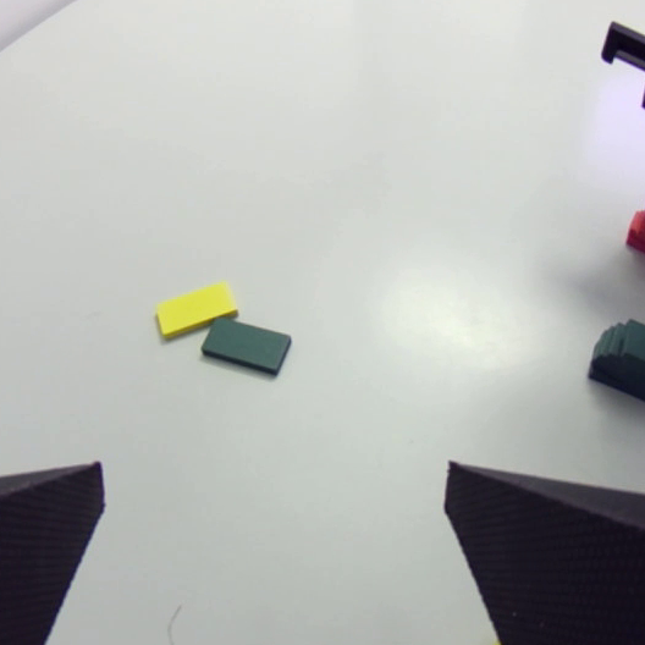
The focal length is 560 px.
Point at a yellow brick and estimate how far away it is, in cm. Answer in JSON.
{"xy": [193, 309], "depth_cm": 29.8}
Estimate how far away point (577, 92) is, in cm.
38.9
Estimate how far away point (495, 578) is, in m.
0.09
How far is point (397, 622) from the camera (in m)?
0.20
